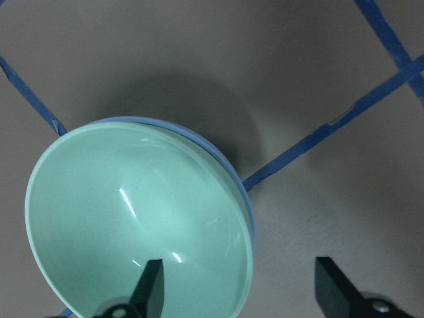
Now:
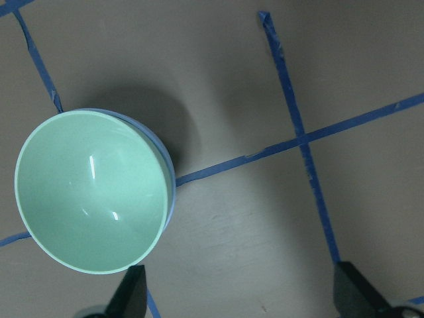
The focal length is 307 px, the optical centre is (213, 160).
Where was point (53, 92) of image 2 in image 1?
[55, 122]
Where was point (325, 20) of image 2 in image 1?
out of view
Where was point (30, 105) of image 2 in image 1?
[33, 147]
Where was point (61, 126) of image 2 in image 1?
[69, 159]
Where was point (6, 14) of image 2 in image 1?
out of view
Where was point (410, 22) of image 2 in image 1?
out of view
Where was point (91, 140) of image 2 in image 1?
[116, 167]
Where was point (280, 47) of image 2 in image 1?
out of view
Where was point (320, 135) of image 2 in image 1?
out of view
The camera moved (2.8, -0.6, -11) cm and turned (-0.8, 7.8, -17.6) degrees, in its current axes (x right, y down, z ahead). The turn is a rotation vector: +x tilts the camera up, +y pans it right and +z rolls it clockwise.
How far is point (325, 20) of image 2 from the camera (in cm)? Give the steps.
Match in image 1: out of view, so can't triangulate
Depth by eye ≈ 32.6 cm
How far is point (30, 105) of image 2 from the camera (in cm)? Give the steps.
Match in image 1: (33, 147)
Lens distortion: small
With the camera's turn undone = (33, 147) rotated by (0.8, -7.8, 17.6) degrees = (-13, 75)
Disparity in x = -13 − 30 = -43 px
Pixels from centre = -13 − 213 = -226 px
Depth = (focal length × move right − pixels from centre × move ahead) / disparity = (307 × 2.8 − (-226) × (-11)) / (-43) = (859.6 − 2486) / (-43) = -1626.4 / (-43) = 37.8 cm
